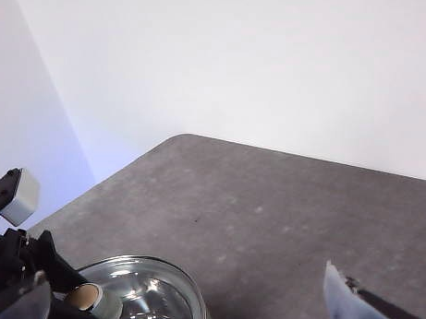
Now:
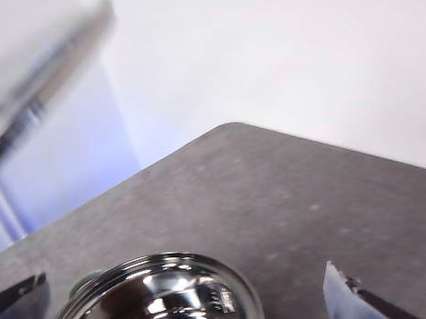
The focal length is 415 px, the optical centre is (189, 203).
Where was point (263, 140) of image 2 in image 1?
[211, 150]
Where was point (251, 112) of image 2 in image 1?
[199, 123]
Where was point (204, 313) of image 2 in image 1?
[154, 316]
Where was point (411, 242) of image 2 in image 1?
[345, 235]
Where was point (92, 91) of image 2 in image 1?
[44, 112]
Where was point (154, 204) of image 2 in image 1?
[109, 217]
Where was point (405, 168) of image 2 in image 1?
[339, 167]
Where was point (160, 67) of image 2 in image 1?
[109, 85]
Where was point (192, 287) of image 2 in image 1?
[143, 293]
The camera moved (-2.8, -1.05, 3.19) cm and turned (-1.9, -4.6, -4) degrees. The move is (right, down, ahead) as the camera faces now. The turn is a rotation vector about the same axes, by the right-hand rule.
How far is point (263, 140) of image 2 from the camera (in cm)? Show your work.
Match in image 1: (211, 150)
Lens distortion: small
With the camera's turn undone = (211, 150) rotated by (1.9, 4.6, 4) degrees = (249, 138)
Shift in x = 249 − 263 = -14 px
Pixels from centre = 249 − 189 = 60 px
Depth = (focal length × move right − pixels from centre × move ahead) / shift = (415 × (-2.8) − 60 × 3.19) / (-14) = (-1162 − 191.4) / (-14) = -1353.4 / (-14) = 96.7 cm
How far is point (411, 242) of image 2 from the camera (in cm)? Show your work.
Match in image 1: (345, 235)
Lens distortion: small
With the camera's turn undone = (345, 235) rotated by (1.9, 4.6, 4) degrees = (382, 234)
Shift in x = 382 − 411 = -29 px
Pixels from centre = 382 − 189 = 193 px
Depth = (focal length × move right − pixels from centre × move ahead) / shift = (415 × (-2.8) − 193 × 3.19) / (-29) = (-1162 − 615.67) / (-29) = -1777.67 / (-29) = 61.3 cm
